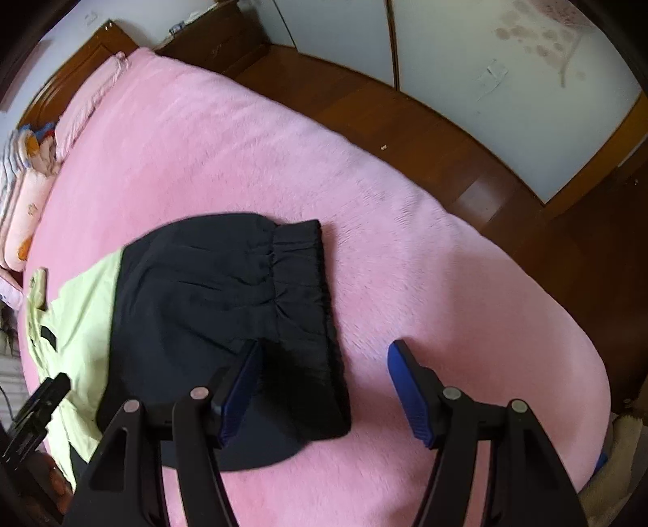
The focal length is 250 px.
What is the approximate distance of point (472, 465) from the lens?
4.1 centimetres

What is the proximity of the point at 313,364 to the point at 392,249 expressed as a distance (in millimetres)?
66

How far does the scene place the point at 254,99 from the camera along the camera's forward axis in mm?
184

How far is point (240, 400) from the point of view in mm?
79

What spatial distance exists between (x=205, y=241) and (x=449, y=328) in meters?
0.136

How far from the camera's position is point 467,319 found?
0.106 meters

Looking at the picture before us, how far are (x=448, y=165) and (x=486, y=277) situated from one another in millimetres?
663

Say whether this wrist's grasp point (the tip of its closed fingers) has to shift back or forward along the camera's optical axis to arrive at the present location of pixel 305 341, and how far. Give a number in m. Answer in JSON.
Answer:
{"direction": "back", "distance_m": 0.022}

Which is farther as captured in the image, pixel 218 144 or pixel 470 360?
pixel 218 144

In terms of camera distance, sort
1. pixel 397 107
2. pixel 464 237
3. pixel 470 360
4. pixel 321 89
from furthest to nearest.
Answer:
pixel 321 89 → pixel 397 107 → pixel 464 237 → pixel 470 360

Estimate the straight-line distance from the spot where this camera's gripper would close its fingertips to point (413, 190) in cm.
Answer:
10.3

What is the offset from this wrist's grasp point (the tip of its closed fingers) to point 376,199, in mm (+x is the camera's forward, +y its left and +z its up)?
(2, -27, 80)

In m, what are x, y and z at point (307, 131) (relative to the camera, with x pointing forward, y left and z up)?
(0.162, 0.013, 0.109)

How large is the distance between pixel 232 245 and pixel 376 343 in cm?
8.8

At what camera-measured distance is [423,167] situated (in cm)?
63.9

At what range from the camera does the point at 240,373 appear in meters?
0.085

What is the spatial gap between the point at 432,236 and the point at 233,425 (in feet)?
0.407

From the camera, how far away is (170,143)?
0.190 meters

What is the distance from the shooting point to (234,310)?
119mm

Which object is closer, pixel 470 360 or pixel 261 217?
pixel 470 360

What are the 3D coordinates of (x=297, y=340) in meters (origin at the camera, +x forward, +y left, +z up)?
(0.108, 0.012, -0.028)

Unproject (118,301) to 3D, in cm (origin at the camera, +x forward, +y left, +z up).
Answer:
(14.5, 16.1, -1.8)

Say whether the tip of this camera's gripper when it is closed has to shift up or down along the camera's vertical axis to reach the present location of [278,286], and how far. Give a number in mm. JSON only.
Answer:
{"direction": "up", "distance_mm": 33}

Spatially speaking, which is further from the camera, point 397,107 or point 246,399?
point 397,107

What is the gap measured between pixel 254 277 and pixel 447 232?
4.09 inches

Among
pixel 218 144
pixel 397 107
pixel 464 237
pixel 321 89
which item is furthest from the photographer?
pixel 321 89

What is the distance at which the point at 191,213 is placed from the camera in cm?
15.7
